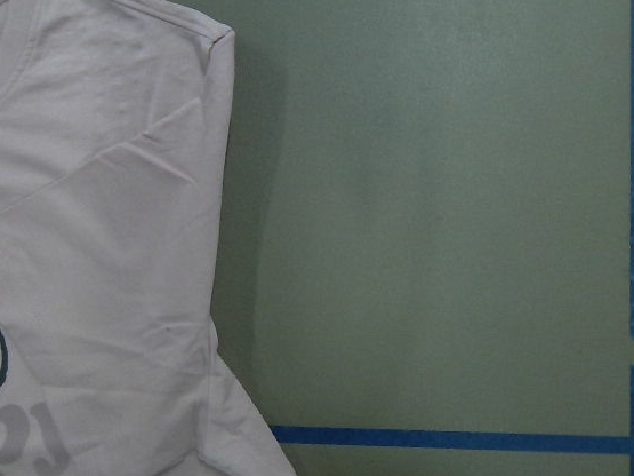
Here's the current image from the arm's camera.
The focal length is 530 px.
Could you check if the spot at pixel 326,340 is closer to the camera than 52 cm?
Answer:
yep
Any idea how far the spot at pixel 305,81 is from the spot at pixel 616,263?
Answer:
21 cm
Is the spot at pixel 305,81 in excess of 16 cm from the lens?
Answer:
yep
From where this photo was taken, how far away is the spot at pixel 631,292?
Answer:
30 cm
